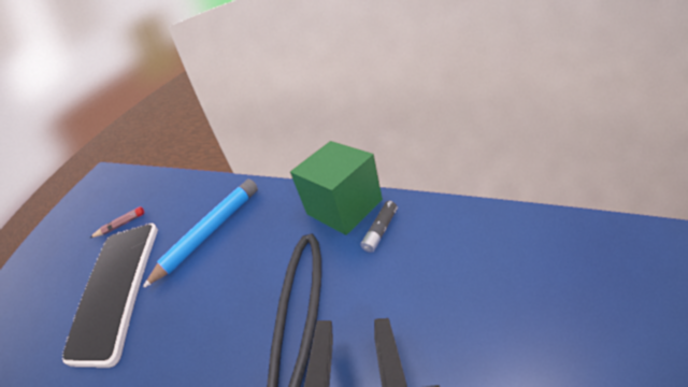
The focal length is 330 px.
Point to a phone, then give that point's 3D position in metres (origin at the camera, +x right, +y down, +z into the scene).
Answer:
(109, 299), at (-0.210, 0.095, 0.231)

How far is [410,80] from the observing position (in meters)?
0.520

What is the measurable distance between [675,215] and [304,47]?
82.2cm

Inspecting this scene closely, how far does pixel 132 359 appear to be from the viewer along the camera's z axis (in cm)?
19.0

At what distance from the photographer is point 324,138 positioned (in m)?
0.683

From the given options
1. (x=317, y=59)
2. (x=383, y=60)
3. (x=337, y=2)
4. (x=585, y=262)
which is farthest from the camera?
(x=317, y=59)

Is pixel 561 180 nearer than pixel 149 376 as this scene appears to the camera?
No

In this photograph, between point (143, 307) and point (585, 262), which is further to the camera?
point (143, 307)

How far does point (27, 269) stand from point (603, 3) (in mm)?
904

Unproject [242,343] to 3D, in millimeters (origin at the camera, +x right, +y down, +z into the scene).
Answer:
(-66, 97, 191)

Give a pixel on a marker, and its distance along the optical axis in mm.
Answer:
[202, 230], 269 mm

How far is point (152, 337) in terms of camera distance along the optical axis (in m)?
0.205

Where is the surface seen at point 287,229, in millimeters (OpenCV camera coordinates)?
(-46, 29, 265)

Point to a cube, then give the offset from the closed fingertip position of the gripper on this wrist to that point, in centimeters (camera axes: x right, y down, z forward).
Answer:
[338, 185], offset (-0.9, -7.9, 5.4)

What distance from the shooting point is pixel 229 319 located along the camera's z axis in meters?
0.207

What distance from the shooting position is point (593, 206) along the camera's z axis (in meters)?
0.517

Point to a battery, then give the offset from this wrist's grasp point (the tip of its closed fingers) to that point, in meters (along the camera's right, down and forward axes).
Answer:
[378, 227], offset (0.020, -0.050, 0.066)

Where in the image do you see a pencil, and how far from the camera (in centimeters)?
(119, 221), 32.3 centimeters

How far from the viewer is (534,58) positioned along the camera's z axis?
40.6 centimetres

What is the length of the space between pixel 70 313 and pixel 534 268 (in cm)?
41.0

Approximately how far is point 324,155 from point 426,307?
135mm

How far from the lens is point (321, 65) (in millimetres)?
564
